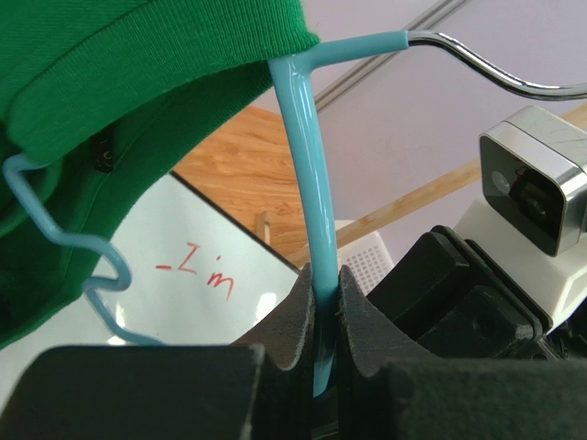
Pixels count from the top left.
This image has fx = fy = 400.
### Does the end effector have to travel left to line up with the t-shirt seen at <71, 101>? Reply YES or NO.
YES

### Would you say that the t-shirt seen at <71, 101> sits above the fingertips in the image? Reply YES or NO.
YES

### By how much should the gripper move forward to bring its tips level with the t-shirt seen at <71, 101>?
9 millimeters

